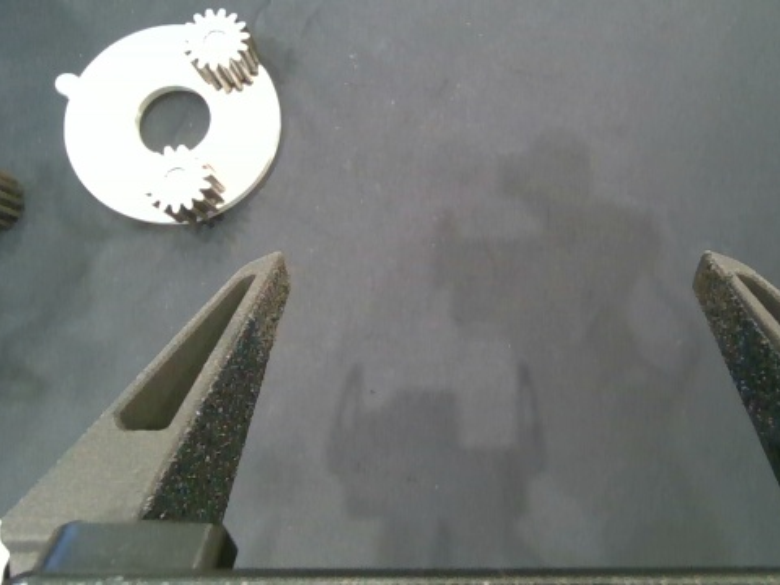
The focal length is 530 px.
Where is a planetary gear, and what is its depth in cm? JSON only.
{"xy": [187, 189], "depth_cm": 32.2}
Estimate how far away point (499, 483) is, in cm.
32.4
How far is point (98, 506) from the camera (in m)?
0.065
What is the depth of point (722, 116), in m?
0.367
